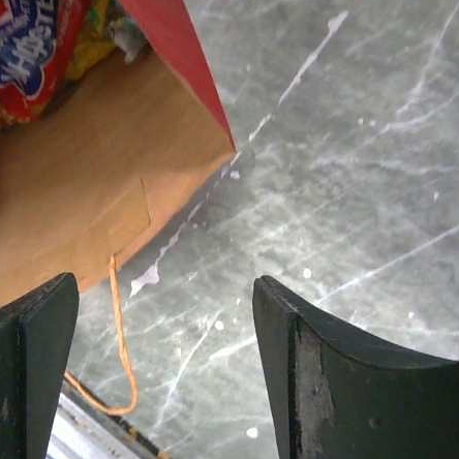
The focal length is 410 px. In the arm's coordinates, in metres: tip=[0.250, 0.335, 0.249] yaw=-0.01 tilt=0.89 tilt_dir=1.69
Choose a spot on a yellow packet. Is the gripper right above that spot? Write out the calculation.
Yellow packet: pixel (93, 41)
Where the gripper would land: (216, 252)
Error right in the picture ≈ -0.109 m
Error up in the picture ≈ 0.189 m
Picture right, in the arm's axes = (cos(yaw), sin(yaw)) = (cos(-0.01), sin(-0.01)) = (1.000, -0.010)
Picture up, in the arm's axes = (-sin(yaw), cos(yaw)) = (0.010, 1.000)
Move = error right × picture right + error up × picture up = -0.109 × (1.000, -0.010) + 0.189 × (0.010, 1.000) = (-0.107, 0.190) m
Goal = tip + move = (0.250, 0.335) + (-0.107, 0.190) = (0.143, 0.525) m
Length of the move = √((-0.107)² + 0.190²) = 0.218 m
Lined up (within 0.02 m)? 0.218 ≥ 0.02, so no
